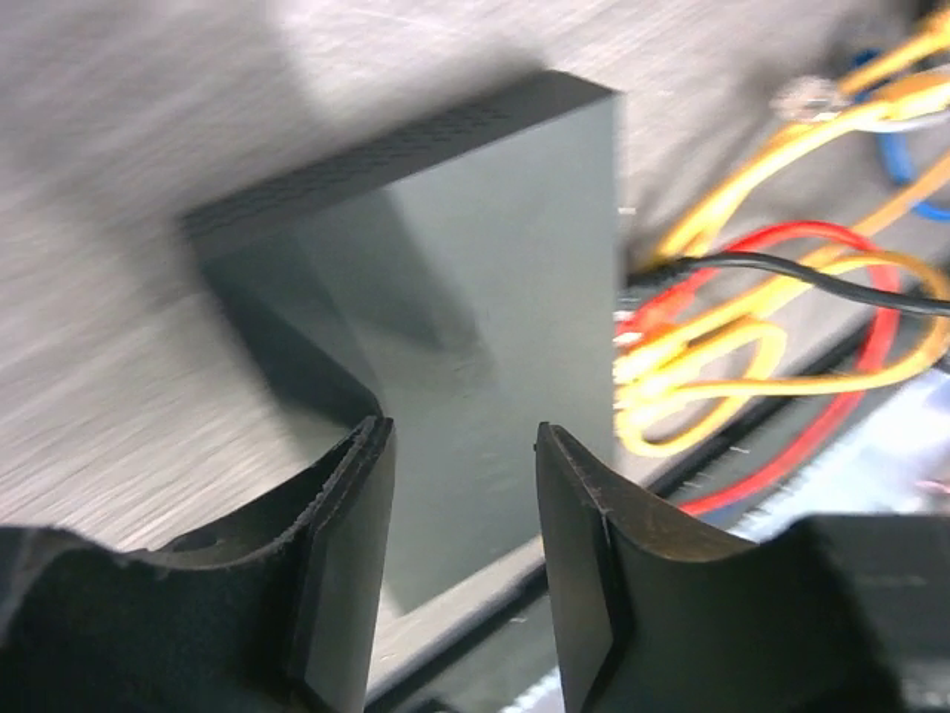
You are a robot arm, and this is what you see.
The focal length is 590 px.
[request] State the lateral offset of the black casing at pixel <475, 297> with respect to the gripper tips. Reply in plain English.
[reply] Something like 0.3 cm to the right.
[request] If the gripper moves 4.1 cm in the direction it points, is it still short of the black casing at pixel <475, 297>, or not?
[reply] No.
